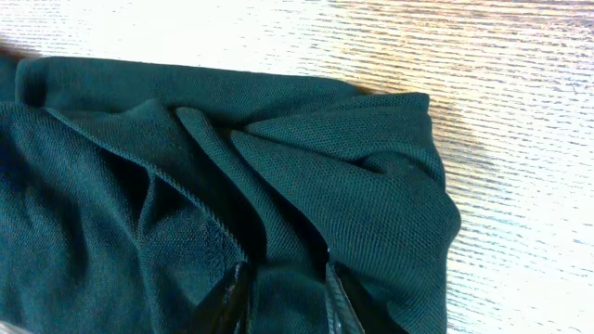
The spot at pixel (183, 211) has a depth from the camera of 108 millimeters.
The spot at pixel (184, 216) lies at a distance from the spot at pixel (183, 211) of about 2 millimeters.
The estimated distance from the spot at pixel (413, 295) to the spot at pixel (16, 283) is 158 millimeters.
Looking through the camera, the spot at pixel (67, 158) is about 118 millimeters away.
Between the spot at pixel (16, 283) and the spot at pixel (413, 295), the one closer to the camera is the spot at pixel (413, 295).
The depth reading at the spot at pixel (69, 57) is 158 millimeters.
